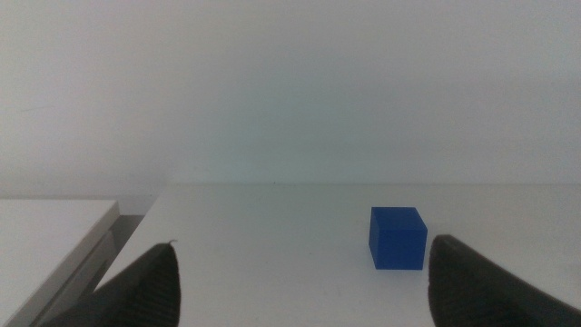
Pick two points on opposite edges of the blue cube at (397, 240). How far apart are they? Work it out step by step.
True size ≈ 6.9 cm
Endpoints: (397, 268), (398, 207)
Apparent size = √((398 - 397)² + (268 - 207)²) = 61 px
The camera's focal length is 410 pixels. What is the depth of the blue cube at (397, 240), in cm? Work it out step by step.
Depth = focal length × true size / apparent size = 410 × 6.9 / 61 = 46.4 cm
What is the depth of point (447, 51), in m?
0.580
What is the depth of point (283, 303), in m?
0.402
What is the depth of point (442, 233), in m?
0.520
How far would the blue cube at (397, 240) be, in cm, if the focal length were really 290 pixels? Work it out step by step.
Depth = focal length × true size / apparent size = 290 × 6.9 / 61 = 32.8 cm
